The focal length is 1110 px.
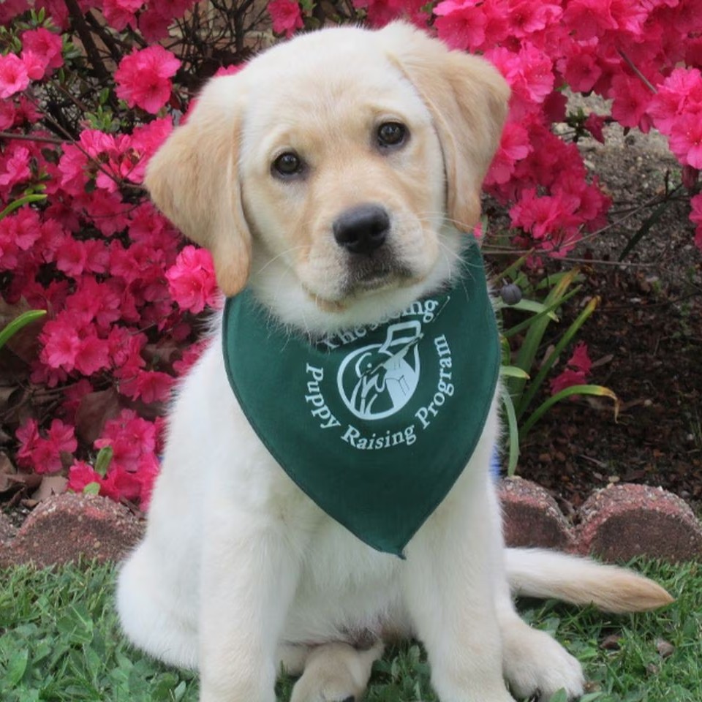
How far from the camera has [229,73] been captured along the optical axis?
3510 mm

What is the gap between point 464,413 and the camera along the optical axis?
2.71m

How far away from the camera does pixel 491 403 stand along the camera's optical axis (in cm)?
277

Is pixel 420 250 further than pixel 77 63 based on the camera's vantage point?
No

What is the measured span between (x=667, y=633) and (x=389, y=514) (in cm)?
108

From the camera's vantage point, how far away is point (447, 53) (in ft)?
8.64

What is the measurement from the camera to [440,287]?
273 centimetres

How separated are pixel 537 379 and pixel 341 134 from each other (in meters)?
1.86

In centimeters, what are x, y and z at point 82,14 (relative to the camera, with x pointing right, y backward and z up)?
(-103, -426, 129)

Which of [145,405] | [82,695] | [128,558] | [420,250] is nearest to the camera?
[420,250]

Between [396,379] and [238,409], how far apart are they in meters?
0.39

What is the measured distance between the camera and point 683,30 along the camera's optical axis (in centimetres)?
349

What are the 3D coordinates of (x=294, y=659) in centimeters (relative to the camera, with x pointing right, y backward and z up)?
(-15, -303, -84)

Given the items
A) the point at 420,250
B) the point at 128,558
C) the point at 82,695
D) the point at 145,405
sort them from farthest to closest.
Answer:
the point at 145,405, the point at 128,558, the point at 82,695, the point at 420,250

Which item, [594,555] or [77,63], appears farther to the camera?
[77,63]

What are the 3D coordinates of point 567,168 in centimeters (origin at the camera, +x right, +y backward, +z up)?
(74, -381, 63)

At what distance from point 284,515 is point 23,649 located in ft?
3.30

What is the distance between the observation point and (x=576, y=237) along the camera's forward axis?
13.6 ft

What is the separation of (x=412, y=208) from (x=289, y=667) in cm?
135

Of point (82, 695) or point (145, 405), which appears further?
point (145, 405)

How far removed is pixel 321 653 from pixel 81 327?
62.4 inches

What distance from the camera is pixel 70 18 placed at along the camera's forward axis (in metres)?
4.27

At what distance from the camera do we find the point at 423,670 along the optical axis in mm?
3047
